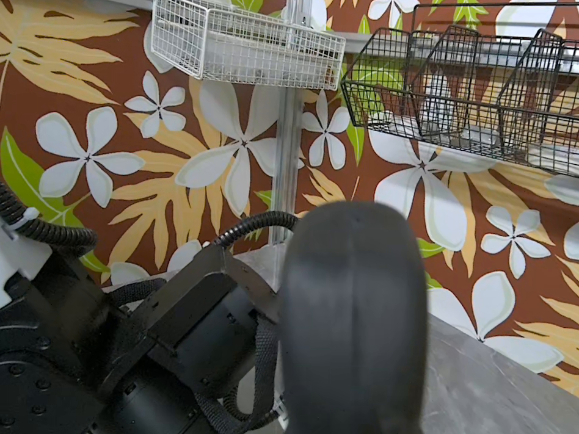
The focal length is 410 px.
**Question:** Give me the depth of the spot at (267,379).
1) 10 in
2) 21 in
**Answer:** 1)

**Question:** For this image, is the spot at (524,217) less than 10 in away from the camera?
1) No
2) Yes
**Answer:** 1)

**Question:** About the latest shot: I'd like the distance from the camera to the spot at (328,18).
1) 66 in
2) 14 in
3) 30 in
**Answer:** 3)

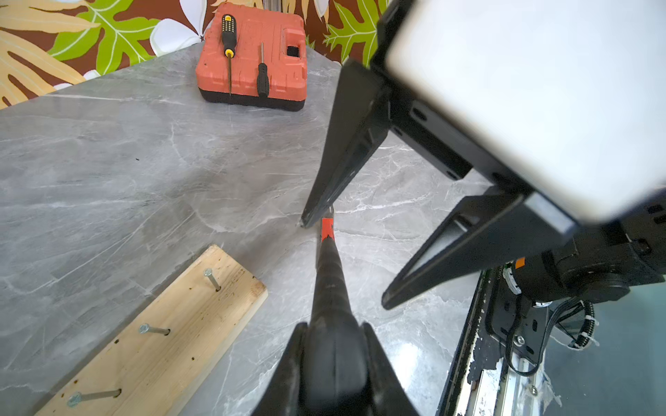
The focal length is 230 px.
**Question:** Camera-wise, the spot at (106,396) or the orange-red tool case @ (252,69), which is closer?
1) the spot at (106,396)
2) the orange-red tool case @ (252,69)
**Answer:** 1)

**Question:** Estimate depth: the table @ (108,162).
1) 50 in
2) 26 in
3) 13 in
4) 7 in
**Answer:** 3)

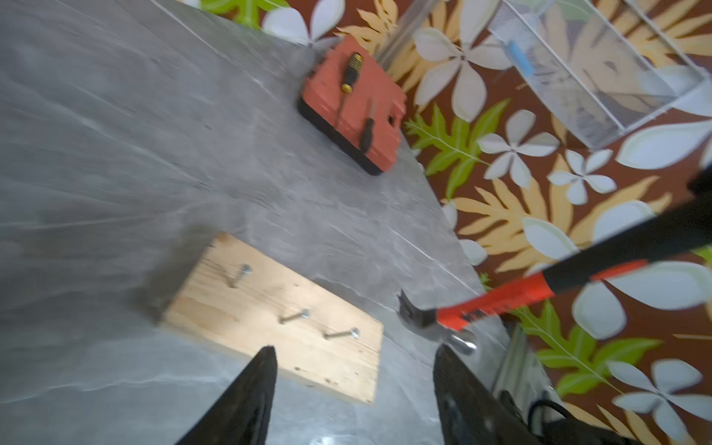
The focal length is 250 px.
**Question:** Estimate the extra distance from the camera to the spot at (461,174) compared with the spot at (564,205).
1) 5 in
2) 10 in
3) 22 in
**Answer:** 1)

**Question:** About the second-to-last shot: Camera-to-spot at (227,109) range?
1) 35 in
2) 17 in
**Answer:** 2)

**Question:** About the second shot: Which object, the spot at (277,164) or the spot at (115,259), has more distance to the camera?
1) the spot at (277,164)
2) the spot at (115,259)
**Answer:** 1)

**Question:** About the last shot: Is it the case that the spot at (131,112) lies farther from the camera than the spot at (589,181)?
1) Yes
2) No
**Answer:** 2)

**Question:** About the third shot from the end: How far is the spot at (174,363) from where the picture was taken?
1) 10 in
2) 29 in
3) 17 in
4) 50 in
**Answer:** 1)

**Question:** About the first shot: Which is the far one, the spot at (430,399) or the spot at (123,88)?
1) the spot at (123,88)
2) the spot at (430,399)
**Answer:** 1)

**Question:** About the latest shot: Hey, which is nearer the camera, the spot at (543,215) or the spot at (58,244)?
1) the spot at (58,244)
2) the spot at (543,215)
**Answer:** 1)

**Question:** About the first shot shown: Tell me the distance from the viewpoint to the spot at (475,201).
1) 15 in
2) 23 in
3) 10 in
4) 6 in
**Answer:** 2)

